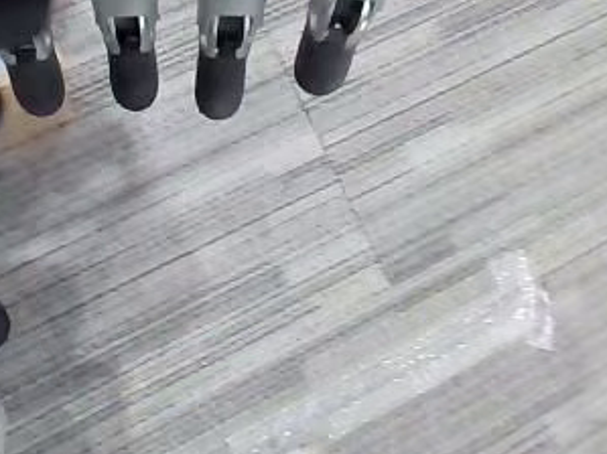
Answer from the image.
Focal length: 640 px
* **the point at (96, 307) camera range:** 63.2cm
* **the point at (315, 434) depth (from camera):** 71.3cm
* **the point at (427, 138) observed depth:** 76.2cm
